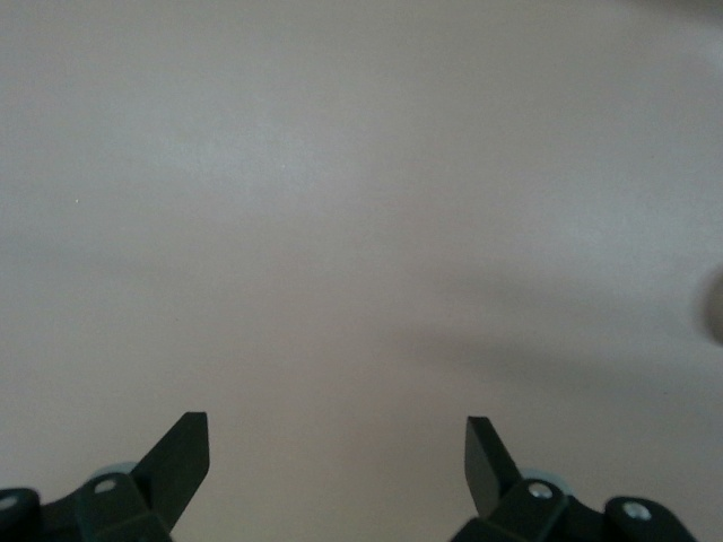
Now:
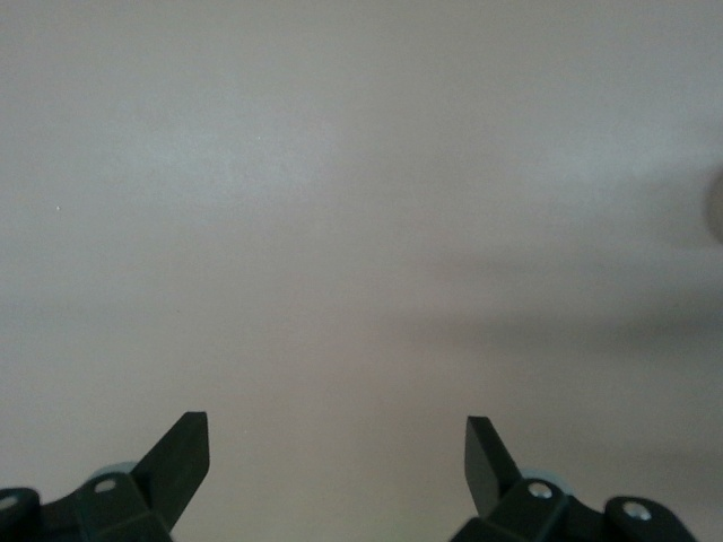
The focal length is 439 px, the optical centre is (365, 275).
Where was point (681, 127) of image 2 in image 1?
[695, 222]
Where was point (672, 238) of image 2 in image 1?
[670, 329]
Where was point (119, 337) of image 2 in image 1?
[113, 334]
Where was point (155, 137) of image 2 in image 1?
[182, 148]
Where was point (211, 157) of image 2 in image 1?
[233, 176]
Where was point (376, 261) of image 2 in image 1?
[377, 303]
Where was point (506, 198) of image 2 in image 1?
[514, 263]
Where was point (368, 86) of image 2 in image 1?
[397, 133]
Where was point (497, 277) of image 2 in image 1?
[493, 338]
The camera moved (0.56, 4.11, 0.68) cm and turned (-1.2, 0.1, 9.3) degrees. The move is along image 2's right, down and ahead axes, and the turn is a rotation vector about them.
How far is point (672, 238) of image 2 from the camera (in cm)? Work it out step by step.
Same point in image 1: (670, 329)
Lens distortion: small
Without the rotation = (670, 329) rotated by (1.2, -0.1, -9.3) degrees = (672, 270)
Parallax in y = 270 − 238 = 32 px
Pixels from centre = 270 − 275 = -5 px
Depth = (focal length × move down − pixels from centre × move ahead) ÷ parallax = (439 × 4.11 − (-5) × 0.68) ÷ 32 = (1804.29 − (-3.4)) ÷ 32 = 1807.69 ÷ 32 = 56.5 cm
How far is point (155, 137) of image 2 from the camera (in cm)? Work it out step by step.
Same point in image 1: (182, 148)
Lens distortion: small
Without the rotation = (182, 148) rotated by (1.2, -0.1, -9.3) degrees = (161, 170)
Parallax in y = 170 − 137 = 33 px
Pixels from centre = 170 − 275 = -105 px
Depth = (focal length × move down − pixels from centre × move ahead) ÷ parallax = (439 × 4.11 − (-105) × 0.68) ÷ 33 = (1804.29 − (-71.4)) ÷ 33 = 1875.69 ÷ 33 = 56.8 cm
